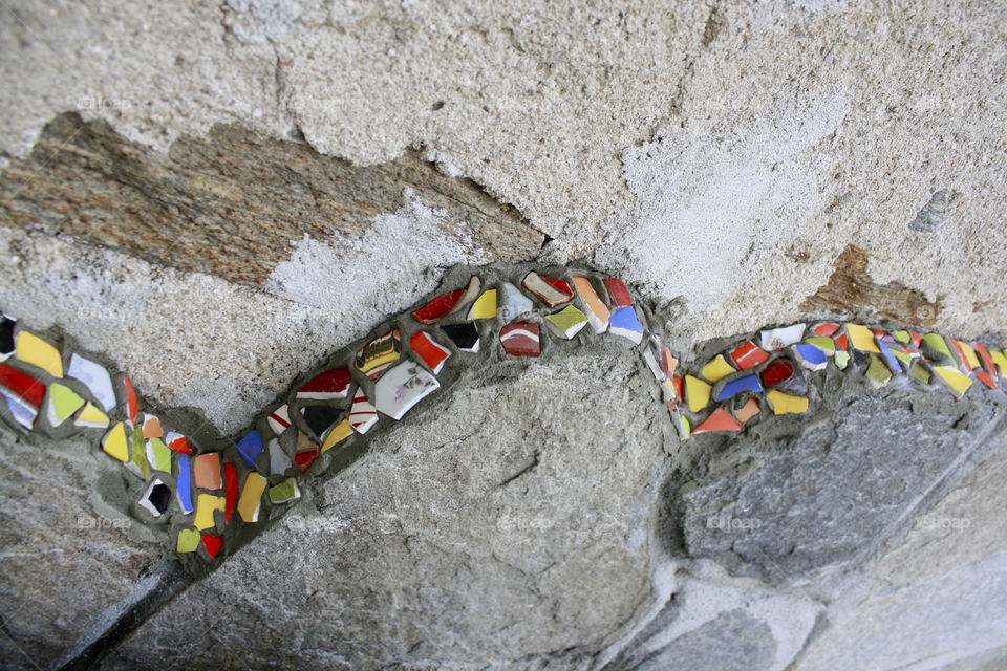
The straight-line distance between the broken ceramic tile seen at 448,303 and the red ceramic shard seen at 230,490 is 23cm.
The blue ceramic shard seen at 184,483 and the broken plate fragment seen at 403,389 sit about 19cm from each other.
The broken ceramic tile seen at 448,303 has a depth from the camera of 67cm.
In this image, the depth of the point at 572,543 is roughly 75cm.
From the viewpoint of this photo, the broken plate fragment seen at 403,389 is 66cm away.
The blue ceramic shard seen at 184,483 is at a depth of 69cm.
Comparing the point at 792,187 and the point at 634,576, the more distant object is the point at 634,576.
